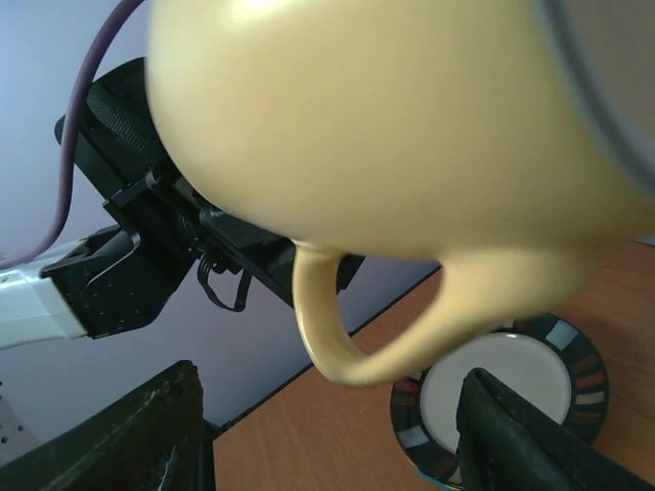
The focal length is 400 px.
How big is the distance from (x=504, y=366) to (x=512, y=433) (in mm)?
429

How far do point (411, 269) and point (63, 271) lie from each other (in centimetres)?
67.8

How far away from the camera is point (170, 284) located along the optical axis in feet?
0.817

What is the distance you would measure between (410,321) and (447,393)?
0.752 ft

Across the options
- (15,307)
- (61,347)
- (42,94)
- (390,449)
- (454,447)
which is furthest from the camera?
(61,347)

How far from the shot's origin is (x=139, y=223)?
0.257 metres

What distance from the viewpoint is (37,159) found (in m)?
0.566

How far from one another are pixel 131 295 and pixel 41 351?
0.566 m

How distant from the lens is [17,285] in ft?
0.869

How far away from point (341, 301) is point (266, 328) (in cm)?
15.8

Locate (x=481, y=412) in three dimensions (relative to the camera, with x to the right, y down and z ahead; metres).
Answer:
(0.030, 0.033, 0.078)

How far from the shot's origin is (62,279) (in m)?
0.256

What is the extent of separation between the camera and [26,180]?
569 millimetres

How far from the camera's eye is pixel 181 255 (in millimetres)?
263

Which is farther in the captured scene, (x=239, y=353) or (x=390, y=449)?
(x=239, y=353)

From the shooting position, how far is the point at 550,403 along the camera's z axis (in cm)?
38.5

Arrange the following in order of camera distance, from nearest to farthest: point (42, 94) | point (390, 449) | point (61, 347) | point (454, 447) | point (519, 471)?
point (519, 471), point (454, 447), point (390, 449), point (42, 94), point (61, 347)

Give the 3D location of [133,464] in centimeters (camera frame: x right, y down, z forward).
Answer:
(-3.3, 3.7, 6.7)

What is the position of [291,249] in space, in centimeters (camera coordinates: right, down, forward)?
(-1.6, 0.2, 17.4)

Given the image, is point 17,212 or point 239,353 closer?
point 17,212

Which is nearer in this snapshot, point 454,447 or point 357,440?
point 454,447

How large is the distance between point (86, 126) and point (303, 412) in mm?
550

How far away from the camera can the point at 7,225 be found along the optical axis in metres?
0.574
